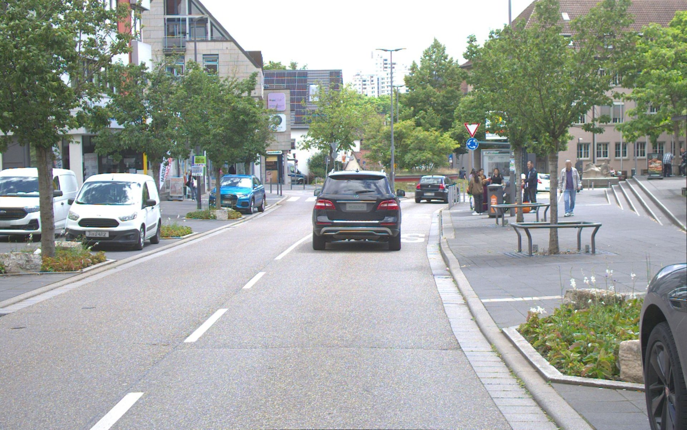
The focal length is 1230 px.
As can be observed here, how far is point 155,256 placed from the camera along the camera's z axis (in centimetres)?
2562

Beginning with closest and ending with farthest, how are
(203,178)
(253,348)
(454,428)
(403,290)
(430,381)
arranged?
(454,428), (430,381), (253,348), (403,290), (203,178)

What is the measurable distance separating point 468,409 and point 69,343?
5.16 meters

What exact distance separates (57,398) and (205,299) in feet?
24.6

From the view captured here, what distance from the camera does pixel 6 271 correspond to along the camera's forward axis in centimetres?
2038

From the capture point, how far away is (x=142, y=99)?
111 ft

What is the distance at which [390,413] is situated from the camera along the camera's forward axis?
27.2ft

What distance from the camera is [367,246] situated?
2782cm

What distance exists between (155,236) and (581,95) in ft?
35.7

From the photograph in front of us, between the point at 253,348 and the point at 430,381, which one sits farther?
the point at 253,348

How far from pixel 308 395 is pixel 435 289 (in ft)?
28.6

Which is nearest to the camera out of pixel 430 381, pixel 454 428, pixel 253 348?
pixel 454 428

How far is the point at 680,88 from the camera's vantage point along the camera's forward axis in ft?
181

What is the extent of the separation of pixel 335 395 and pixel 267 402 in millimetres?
522

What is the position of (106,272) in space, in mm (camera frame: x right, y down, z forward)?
(-4107, 1079, 21399)

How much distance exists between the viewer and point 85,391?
928 cm

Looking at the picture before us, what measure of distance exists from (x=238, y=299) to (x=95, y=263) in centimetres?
653

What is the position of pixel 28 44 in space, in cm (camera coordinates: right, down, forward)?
(-529, -279, 2073)

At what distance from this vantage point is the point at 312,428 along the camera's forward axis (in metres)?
7.84

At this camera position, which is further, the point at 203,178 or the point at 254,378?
the point at 203,178

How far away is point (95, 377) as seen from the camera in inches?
389

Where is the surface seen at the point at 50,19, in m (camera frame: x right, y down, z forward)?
(-5.69, -3.72, 24.06)

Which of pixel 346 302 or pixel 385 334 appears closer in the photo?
pixel 385 334
